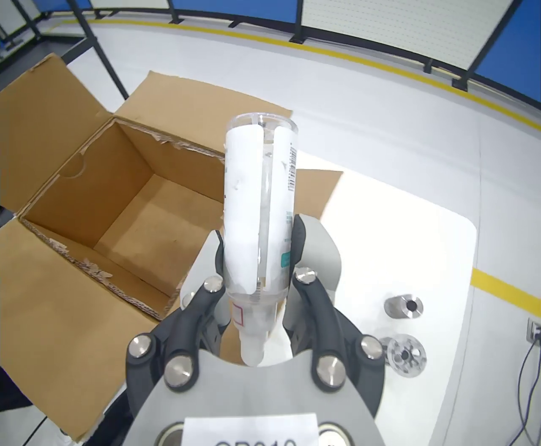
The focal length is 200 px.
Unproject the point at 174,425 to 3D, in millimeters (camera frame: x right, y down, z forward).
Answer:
(-23, 53, 50)

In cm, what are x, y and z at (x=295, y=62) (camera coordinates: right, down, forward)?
(29.1, -142.7, 174.9)

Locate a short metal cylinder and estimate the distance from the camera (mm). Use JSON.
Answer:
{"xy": [403, 305], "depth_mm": 308}

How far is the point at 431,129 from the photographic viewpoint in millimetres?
1369

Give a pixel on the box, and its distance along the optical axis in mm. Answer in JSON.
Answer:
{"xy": [85, 186], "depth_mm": 371}

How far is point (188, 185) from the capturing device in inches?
18.23

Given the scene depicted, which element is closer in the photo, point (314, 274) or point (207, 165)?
point (314, 274)

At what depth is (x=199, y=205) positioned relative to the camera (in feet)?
1.501

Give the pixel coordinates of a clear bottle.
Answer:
(258, 178)

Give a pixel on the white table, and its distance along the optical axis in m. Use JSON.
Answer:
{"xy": [401, 220], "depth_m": 0.421}

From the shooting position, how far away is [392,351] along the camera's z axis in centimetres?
28.7

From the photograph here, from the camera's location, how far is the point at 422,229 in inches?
16.17

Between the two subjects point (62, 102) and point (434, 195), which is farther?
point (434, 195)

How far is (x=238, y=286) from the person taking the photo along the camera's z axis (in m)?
0.111

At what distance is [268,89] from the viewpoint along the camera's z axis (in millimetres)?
1599

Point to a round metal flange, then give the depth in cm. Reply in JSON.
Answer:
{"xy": [405, 354], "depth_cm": 28.5}

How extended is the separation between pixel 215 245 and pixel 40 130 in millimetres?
400

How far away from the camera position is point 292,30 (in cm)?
187.7

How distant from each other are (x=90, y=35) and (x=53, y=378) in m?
0.897

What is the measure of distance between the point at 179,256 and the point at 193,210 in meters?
0.102

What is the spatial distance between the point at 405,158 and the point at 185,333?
1.587 metres

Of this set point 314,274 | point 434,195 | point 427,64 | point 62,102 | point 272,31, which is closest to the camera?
point 314,274
